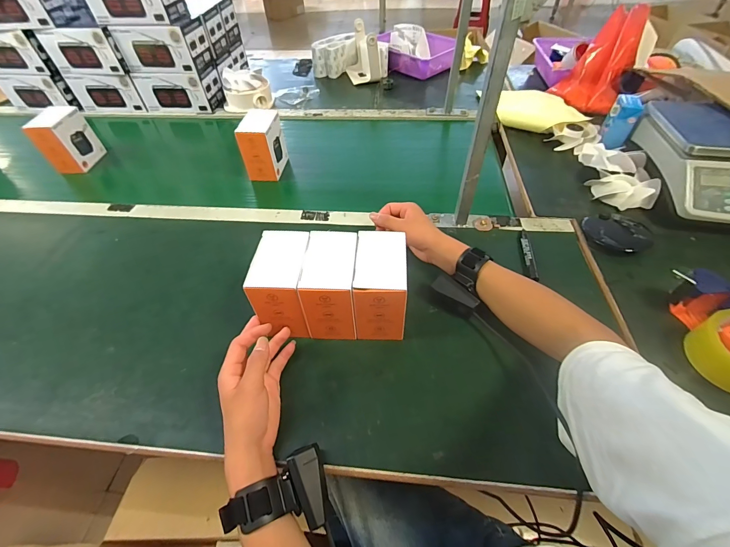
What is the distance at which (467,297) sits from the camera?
0.46 meters

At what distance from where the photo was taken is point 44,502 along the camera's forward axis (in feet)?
3.01

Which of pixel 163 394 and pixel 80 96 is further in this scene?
pixel 80 96

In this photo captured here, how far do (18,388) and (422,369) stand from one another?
523 millimetres

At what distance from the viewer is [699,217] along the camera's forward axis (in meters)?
0.55

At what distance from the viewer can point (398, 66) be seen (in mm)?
1015

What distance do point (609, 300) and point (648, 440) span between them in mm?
326

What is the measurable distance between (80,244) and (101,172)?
294mm

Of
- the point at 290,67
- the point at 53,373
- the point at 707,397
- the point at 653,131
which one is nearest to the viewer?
the point at 707,397

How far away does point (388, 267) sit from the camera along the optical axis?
0.40 metres

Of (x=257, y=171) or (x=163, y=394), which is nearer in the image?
(x=163, y=394)

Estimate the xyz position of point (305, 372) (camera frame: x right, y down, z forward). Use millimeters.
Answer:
(-77, 127, 428)

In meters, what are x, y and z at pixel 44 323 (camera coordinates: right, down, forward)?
(-0.468, 0.072, 0.486)

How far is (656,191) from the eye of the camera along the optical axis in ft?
1.93

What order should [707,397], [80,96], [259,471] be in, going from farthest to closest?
[80,96] → [707,397] → [259,471]

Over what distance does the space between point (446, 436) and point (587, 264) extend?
0.37 metres

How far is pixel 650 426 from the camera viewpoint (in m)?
0.23

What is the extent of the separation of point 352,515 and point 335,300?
1.318 feet

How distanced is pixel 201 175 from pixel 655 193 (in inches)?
45.04

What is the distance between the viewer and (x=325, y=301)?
1.307 feet

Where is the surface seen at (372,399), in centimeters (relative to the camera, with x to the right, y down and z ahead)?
(0.9, 15.3, 40.5)

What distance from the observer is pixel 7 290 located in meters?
0.53

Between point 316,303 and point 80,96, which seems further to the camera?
point 80,96
